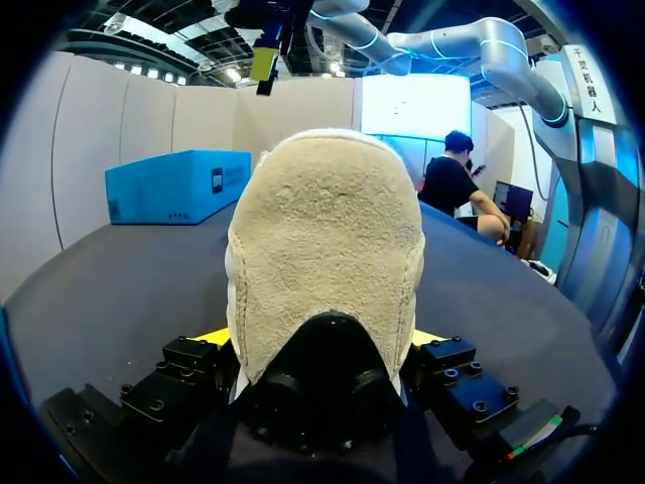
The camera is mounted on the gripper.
| est. distance the shoe near (323, 262) to point (162, 205) | 0.423m |
| measured depth of the shoe near (323, 262) | 0.058m |
| nearer of point (410, 224) and point (426, 81) | Point (410, 224) |
| point (435, 163) to point (430, 180) dist | 0.119m |
| camera-to-point (435, 163) distance | 1.126m |
| point-to-point distance point (426, 81)–point (456, 117) | 0.418m |
